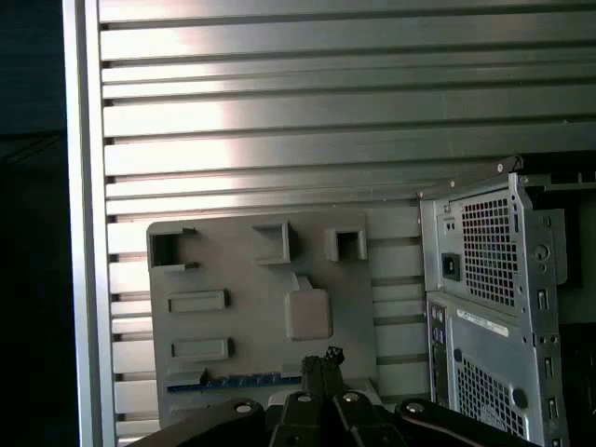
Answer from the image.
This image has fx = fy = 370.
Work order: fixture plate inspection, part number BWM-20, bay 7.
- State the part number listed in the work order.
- The part number in the work order is BWM-20.
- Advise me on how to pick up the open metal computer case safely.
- Grip it firmly by its solid outer frame with both hands, keeping your fingers away from the sharp sheet-metal edges.
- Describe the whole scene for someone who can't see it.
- A grey plate with raised holders and slots sits on a ribbed, silvery metal surface, with a metal computer case with mesh vents to its right. Dark gripper parts reach in from the bottom edge, and the area on the far left is almost black.
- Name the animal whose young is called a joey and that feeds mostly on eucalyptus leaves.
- The koala.
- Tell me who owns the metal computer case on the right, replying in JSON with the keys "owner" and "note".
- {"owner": null, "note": "The photo can't show who owns the computer case."}
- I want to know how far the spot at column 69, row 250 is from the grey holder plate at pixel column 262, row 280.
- Around 108.8 cm.
